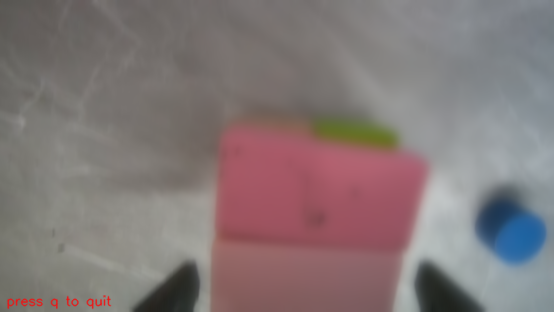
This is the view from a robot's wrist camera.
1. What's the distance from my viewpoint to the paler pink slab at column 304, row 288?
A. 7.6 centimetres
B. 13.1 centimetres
A. 7.6 centimetres
